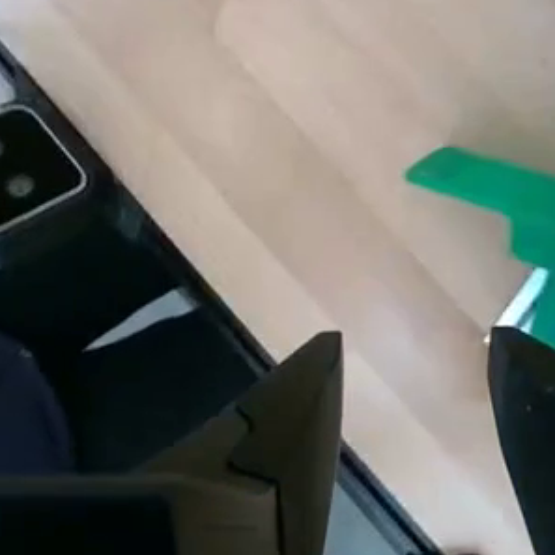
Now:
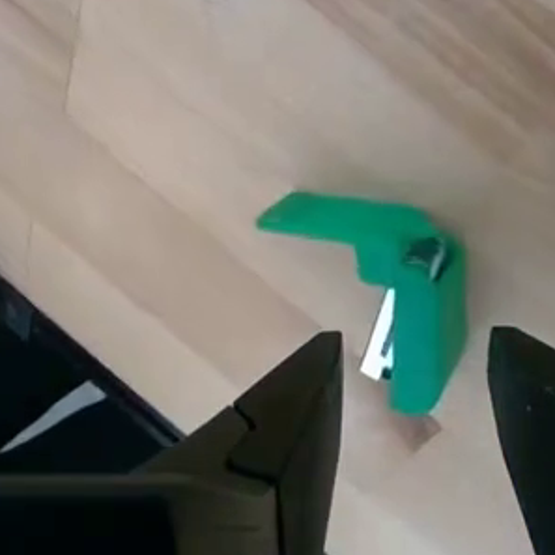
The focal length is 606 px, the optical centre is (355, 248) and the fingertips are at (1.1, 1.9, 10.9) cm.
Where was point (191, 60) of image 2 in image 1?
out of view
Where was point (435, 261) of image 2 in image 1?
out of view
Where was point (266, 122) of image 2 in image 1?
[432, 70]
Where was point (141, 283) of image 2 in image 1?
[259, 210]
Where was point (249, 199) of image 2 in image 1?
[398, 148]
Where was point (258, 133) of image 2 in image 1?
[420, 80]
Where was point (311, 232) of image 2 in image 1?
[462, 195]
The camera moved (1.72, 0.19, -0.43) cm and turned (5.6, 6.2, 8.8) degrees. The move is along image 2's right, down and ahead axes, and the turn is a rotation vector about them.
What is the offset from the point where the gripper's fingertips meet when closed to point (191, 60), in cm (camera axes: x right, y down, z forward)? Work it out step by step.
Same point in image 1: out of view, so can't triangulate
Estimated depth ~ 13.9 cm
Right of the camera = (x - centre x) * depth / focal length = (191 - 355) * 13.9 / 606 = -3.8 cm
Down from the camera = (y - centre y) * depth / focal length = (60 - 248) * 13.9 / 606 = -4.3 cm
Offset = (right, down, depth) - fingertips = (-3.8, -4.3, 13.9) - (1.1, 1.9, 10.9) = (-4.9, -6.2, 3.0) cm
Between the fingers? no
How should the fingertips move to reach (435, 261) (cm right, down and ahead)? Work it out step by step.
Same point in image 1: out of view, so can't triangulate
Estimated depth ~ 11.9 cm
Right of the camera = (x - centre x) * depth / focal length = (435 - 355) * 11.9 / 606 = 1.6 cm
Down from the camera = (y - centre y) * depth / focal length = (261 - 248) * 11.9 / 606 = 0.3 cm
Offset = (right, down, depth) - fingertips = (1.6, 0.3, 11.9) - (1.1, 1.9, 10.9) = (0.5, -1.6, 1.0) cm
Between the fingers? maybe
